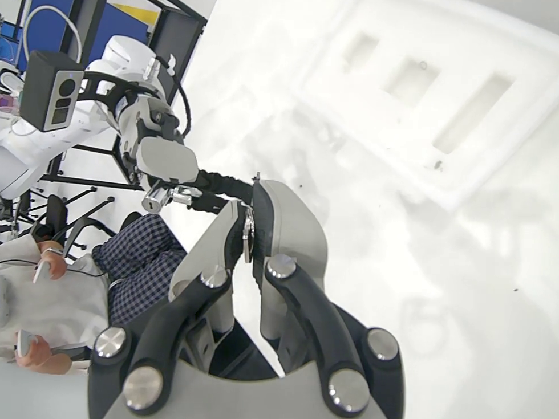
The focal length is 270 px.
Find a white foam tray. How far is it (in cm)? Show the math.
Position in the image: (438, 82)
Edges: (382, 158), (484, 7)
Size in pixels = sqrt((484 - 382)^2 + (158 - 7)^2) = 182 px
Physical size: about 21.0 cm
Depth = focal length * physical size / size in pixels = 270 * 21.0 / 182 = 31.2 cm
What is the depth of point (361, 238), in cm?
40.0
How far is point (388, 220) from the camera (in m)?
0.378
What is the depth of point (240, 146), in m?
0.570
